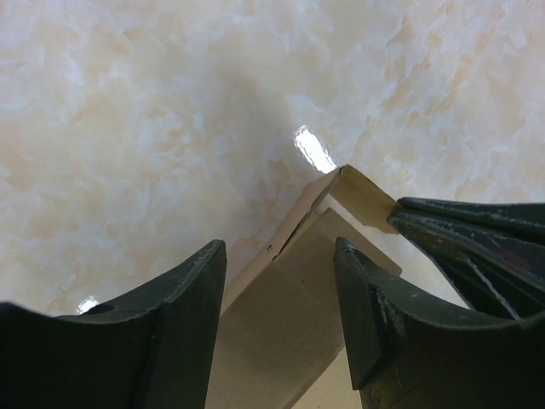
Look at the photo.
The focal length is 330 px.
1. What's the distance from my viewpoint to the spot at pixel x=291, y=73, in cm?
23.5 centimetres.
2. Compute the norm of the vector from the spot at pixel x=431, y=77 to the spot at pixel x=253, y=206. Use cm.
16.8 centimetres.
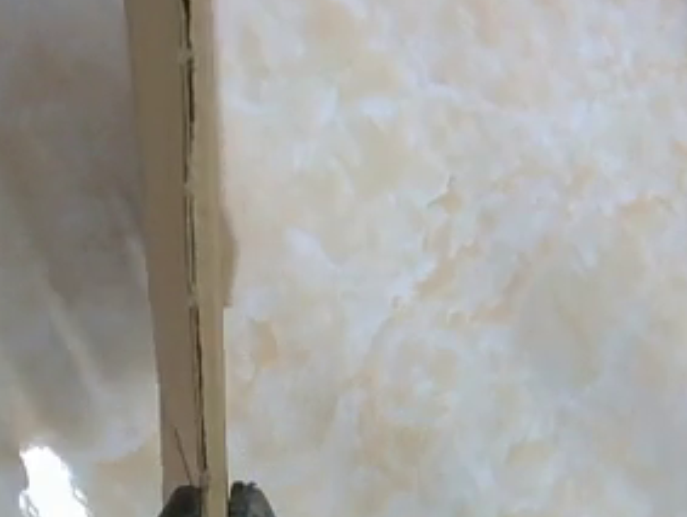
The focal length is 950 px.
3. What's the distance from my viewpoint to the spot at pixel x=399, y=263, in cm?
45.8 centimetres.
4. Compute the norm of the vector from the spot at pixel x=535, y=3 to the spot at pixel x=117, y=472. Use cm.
37.5 centimetres.
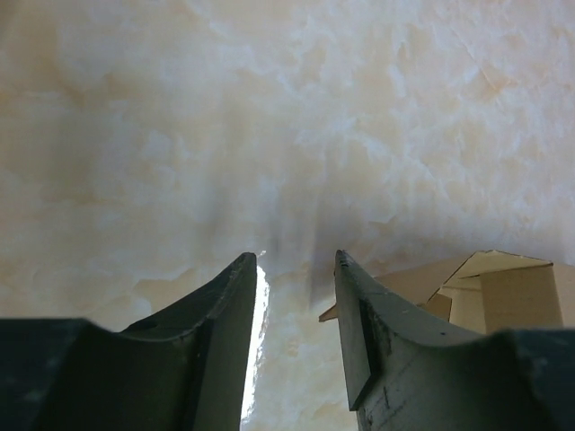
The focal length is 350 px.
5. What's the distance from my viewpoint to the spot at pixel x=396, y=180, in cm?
25.7 centimetres.
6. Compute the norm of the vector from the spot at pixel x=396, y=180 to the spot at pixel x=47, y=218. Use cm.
21.4 centimetres.
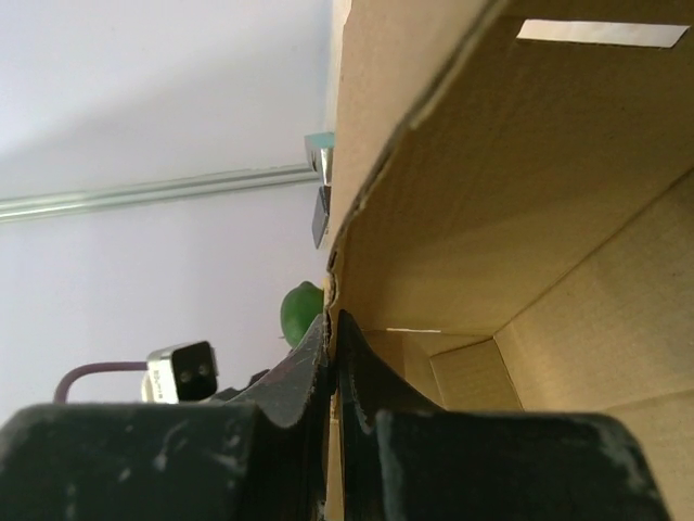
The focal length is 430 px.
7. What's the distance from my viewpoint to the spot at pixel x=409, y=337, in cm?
22.1 centimetres.
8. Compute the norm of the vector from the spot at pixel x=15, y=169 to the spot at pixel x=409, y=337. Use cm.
77.8 centimetres.
